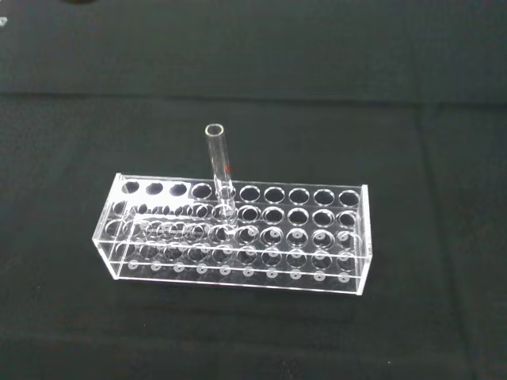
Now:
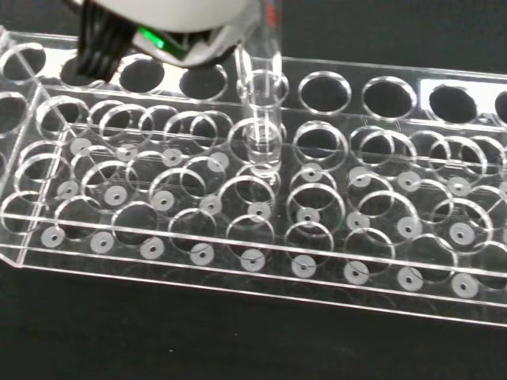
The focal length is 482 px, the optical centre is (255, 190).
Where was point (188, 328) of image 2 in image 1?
[195, 300]
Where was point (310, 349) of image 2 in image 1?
[250, 306]
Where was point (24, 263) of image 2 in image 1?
[119, 275]
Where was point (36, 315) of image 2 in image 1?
[125, 298]
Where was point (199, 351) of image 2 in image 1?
[200, 309]
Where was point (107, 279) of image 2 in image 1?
[157, 281]
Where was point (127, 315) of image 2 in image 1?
[167, 296]
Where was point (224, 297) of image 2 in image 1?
[211, 287]
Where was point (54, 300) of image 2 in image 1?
[133, 292]
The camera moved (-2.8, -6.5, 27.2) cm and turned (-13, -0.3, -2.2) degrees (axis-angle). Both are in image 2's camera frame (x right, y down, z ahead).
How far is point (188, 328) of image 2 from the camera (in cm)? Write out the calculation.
Same point in image 1: (195, 300)
Lens distortion: small
With the camera's turn undone = (195, 300) rotated by (13, 0.3, 2.2) degrees = (197, 187)
Shift in y = 187 - 328 = -141 px
Pixels from centre = 187 - 190 = -3 px
Depth = (focal length × move down - pixels from centre × move ahead) / shift = (482 × (-6.5) - (-3) × 27.2) / (-141) = (-3133 - (-81.6)) / (-141) = -3051.4 / (-141) = 21.6 cm
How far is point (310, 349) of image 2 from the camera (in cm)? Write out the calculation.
Same point in image 1: (250, 306)
Lens distortion: small
With the camera's turn undone = (250, 306) rotated by (13, 0.3, 2.2) degrees = (250, 194)
Shift in y = 194 - 349 = -155 px
Pixels from centre = 194 - 190 = 4 px
Depth = (focal length × move down - pixels from centre × move ahead) / shift = (482 × (-6.5) - 4 × 27.2) / (-155) = (-3133 - 108.8) / (-155) = -3241.8 / (-155) = 20.9 cm
